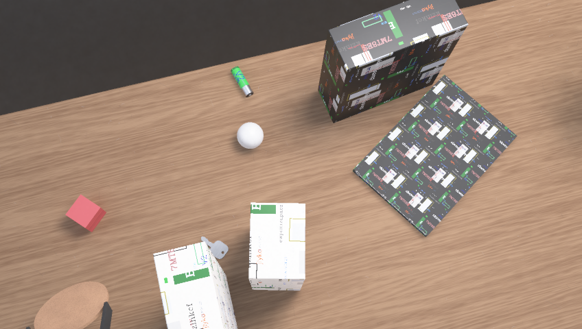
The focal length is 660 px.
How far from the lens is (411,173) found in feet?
3.257

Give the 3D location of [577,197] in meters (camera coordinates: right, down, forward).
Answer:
(0.434, 0.049, 1.003)

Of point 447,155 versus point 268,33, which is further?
point 268,33

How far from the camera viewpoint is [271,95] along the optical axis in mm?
1035

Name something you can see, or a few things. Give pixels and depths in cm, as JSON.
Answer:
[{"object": "battery", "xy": [241, 81], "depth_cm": 102.4}, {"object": "box", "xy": [277, 246], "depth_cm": 81.1}, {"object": "book", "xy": [434, 155], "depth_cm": 100.1}]

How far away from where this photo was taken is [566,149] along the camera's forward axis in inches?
40.27

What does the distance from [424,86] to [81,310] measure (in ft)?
1.962

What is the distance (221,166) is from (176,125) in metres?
0.096

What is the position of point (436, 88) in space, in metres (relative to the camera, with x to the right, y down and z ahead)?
(0.227, -0.118, 1.031)

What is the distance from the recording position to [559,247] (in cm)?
98.1

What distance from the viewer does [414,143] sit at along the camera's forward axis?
3.299 ft

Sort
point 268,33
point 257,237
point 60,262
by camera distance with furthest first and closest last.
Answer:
point 268,33
point 60,262
point 257,237

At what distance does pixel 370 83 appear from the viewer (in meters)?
0.917

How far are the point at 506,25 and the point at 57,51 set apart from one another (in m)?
1.000

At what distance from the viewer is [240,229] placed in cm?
97.6

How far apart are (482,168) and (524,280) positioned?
0.174 meters

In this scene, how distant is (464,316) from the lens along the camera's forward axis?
950mm
